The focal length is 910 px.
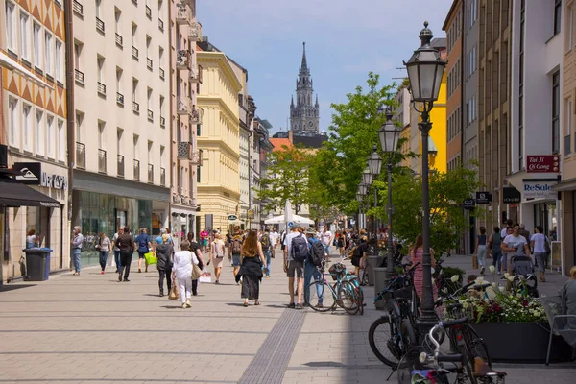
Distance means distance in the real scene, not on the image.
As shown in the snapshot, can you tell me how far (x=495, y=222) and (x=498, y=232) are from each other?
12.9 meters

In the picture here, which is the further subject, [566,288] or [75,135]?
[75,135]

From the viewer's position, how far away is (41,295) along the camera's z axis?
909 inches

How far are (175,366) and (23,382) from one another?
1.94 meters

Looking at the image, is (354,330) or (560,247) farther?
(560,247)

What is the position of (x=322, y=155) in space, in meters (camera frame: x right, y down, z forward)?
(2.12, -2.30, 56.69)

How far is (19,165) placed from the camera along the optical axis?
26.9 meters

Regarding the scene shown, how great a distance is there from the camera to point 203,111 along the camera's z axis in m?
74.2

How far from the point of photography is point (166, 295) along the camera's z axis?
23.3m

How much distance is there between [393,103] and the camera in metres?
54.9

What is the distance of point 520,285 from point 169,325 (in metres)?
6.51

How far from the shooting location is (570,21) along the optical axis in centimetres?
2797

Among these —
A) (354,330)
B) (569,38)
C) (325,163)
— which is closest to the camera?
(354,330)

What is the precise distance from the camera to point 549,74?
105ft

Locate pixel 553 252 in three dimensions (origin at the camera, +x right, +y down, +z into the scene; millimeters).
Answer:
(8591, 1942, 29484)

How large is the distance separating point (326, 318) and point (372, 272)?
32.5ft

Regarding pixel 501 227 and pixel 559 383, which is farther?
pixel 501 227

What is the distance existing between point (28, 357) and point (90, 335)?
2517 millimetres

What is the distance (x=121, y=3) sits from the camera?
42.4m

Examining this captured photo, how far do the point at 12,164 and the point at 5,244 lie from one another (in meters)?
2.48

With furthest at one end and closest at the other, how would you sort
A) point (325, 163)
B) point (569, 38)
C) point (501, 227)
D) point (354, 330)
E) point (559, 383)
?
point (325, 163)
point (501, 227)
point (569, 38)
point (354, 330)
point (559, 383)

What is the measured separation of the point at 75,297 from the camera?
22.4 metres

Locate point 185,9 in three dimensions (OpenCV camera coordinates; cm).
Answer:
(-642, -1149, 5725)
